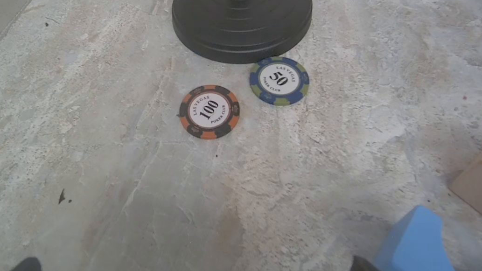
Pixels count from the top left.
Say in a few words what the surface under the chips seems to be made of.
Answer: Stone or concrete
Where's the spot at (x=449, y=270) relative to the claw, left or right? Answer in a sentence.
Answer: It's right for the spot at (x=449, y=270).
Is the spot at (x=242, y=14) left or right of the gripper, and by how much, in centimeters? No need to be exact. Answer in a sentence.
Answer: I'd say 4 centimeters to the right.
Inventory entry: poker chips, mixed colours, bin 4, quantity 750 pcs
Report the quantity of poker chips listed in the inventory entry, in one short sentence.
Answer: The entry lists 750 pcs of poker chips.
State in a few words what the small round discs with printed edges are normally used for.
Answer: Betting in poker games
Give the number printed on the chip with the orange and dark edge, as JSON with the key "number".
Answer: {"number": 100}
